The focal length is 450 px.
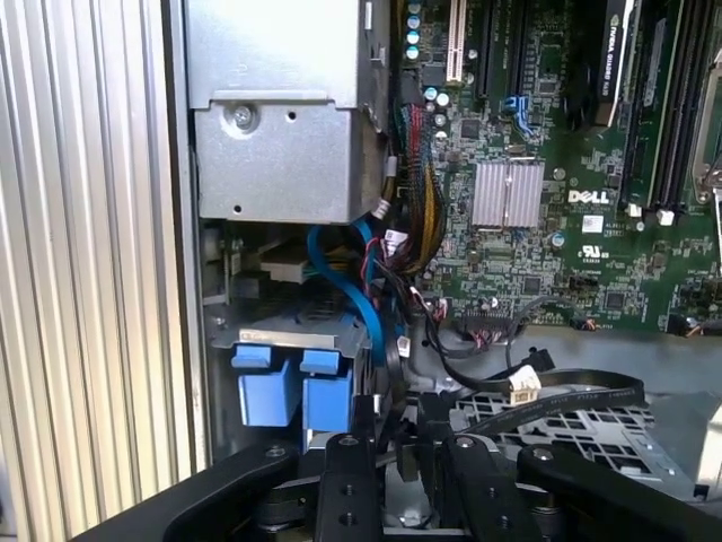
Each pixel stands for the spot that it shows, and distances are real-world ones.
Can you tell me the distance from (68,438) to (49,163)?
0.252 meters

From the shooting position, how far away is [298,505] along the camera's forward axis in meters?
0.105

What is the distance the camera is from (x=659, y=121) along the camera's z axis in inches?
10.01

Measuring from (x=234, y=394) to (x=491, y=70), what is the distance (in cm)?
24.9

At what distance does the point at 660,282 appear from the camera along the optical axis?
0.995 feet

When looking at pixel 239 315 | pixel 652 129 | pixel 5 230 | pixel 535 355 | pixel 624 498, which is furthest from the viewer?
pixel 5 230

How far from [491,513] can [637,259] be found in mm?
281

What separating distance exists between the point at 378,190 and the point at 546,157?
115 millimetres

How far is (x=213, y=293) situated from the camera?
0.205 m

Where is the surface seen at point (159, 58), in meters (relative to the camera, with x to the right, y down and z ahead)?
(-0.154, -0.166, 0.337)

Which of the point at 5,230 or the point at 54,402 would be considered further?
the point at 54,402

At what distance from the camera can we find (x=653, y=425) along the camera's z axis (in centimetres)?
29.3

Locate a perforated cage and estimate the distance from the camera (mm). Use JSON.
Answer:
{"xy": [564, 434], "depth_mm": 292}

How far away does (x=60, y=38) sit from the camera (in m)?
0.340

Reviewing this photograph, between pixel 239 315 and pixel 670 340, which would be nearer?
pixel 239 315

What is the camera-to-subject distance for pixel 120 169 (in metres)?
0.357

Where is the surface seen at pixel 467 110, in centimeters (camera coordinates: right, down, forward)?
(7.0, -10.9, 29.3)

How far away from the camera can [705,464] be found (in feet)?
0.798
